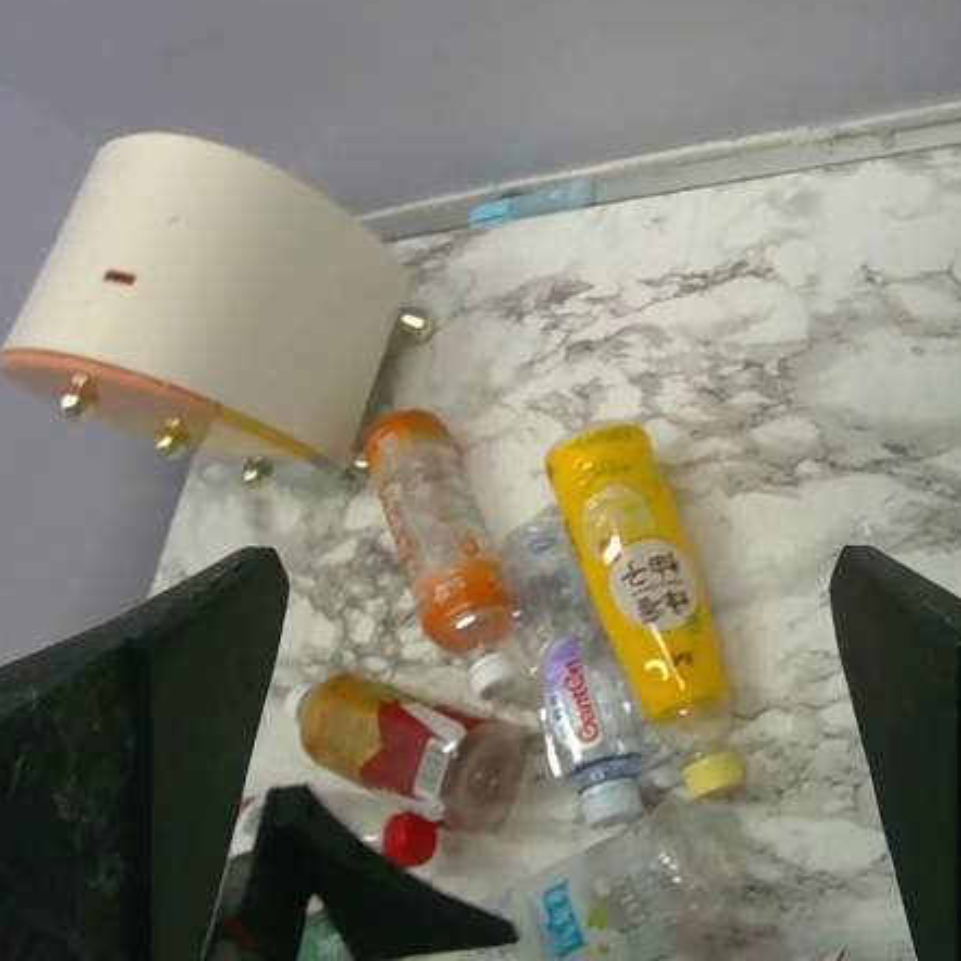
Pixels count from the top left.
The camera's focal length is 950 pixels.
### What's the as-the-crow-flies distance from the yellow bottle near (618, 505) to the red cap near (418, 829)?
23 centimetres

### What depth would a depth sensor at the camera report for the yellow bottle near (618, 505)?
54 centimetres

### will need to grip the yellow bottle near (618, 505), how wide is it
6 centimetres

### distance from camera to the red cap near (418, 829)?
57 centimetres

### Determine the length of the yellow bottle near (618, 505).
21 centimetres

